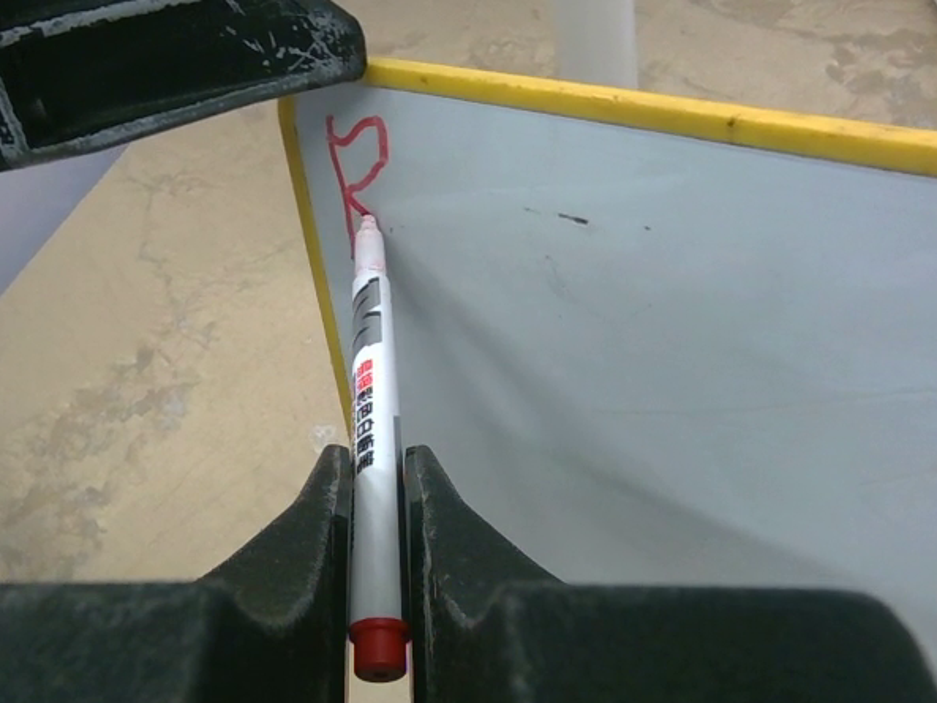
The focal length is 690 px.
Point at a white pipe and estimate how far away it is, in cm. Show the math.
Pixel: (596, 40)
Edge pixels: (555, 44), (635, 44)
Span in pixels = 635 - 555 = 80 px
True span: about 2.5 cm
Distance from the camera = focal length * true span / span in pixels = 690 * 2.5 / 80 = 21.6 cm
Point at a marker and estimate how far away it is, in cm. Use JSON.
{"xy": [378, 631], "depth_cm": 10.5}
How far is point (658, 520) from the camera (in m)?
0.20
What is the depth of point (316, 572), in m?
0.09
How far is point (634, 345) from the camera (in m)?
0.17
